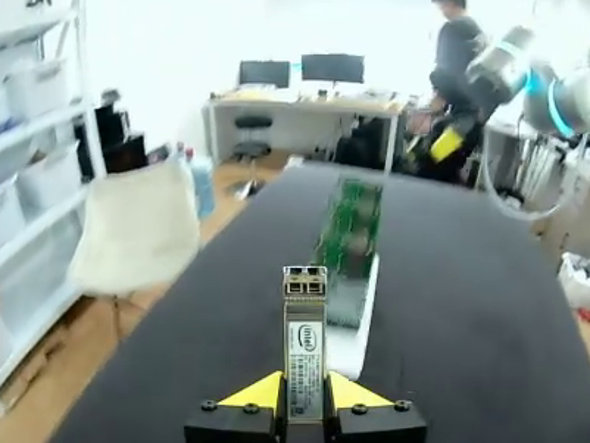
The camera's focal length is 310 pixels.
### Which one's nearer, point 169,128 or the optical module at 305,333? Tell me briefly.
The optical module at 305,333, by the look of it.

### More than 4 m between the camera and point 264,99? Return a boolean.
False

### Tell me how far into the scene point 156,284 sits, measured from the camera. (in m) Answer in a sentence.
The depth is 1.08 m.

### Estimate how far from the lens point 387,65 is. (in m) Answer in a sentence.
Its depth is about 2.67 m.

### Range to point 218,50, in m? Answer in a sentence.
I'd say 2.71 m.

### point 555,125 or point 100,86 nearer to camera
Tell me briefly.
Point 555,125, I think.

